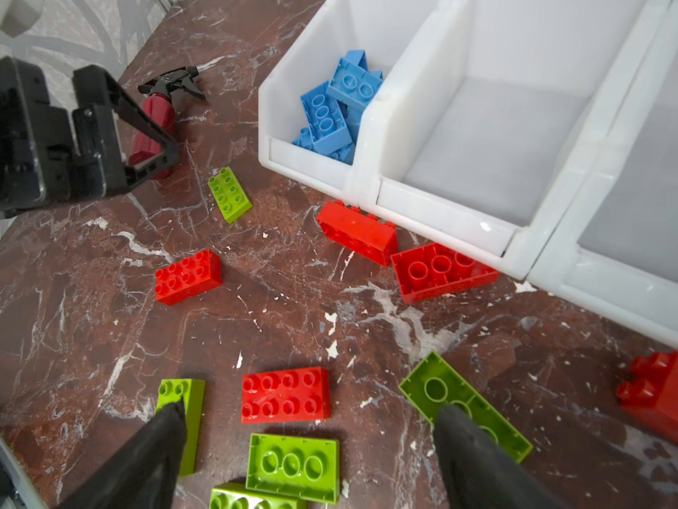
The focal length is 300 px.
**Hauling the blue brick at (353, 85) over to the lime green studded plastic brick at (227, 191), which side of the blue brick at (353, 85) is the leading side, left or right?
A: left B: right**
A: left

**Measured horizontally, which side edge of the photo is a longer distance from the lime green studded plastic brick at (227, 191): left or right?
A: left B: right**
B: right

